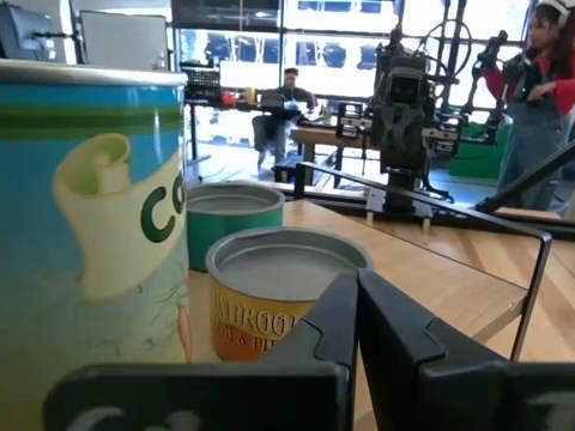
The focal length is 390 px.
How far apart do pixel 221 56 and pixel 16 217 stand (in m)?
4.418

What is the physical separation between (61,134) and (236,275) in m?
0.092

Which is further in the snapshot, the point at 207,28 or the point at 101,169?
the point at 207,28

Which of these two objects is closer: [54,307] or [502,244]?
[54,307]

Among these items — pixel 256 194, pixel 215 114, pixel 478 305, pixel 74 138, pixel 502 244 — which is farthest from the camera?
pixel 215 114

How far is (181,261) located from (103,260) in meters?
0.020

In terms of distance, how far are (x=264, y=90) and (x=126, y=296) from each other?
3.986 metres

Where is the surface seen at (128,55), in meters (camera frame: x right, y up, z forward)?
(-1.669, 1.692, 4.246)

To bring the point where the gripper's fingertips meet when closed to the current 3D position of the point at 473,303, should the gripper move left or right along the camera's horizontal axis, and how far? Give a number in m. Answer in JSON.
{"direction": "right", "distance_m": 0.073}

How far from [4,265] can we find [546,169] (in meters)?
0.767

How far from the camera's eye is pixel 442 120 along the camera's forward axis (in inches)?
22.16

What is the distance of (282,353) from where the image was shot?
61mm

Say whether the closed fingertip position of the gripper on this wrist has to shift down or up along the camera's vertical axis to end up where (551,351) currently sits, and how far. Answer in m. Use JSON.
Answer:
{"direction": "down", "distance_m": 0.120}

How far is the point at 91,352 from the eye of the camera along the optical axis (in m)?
0.077

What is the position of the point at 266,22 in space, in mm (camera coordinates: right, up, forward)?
(-203, 1933, 3911)

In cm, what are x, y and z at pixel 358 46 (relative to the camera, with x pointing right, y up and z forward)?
(69.5, 164.3, 372.3)

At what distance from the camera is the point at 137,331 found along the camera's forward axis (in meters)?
0.082

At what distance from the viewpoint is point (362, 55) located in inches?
146.96

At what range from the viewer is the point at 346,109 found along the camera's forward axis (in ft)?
1.982

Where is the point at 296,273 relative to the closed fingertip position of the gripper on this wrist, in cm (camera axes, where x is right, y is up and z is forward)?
(-1.5, -0.3, 4.5)

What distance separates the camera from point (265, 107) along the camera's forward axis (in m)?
3.835

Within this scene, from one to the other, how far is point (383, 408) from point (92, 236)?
0.216 ft

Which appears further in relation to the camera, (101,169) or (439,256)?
(439,256)

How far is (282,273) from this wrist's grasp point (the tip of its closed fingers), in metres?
0.049

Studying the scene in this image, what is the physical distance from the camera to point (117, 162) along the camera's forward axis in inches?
2.83

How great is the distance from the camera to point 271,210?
20.8 centimetres

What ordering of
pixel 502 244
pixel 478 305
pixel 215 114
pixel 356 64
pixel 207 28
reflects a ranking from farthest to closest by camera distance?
pixel 215 114 > pixel 207 28 > pixel 356 64 > pixel 502 244 > pixel 478 305
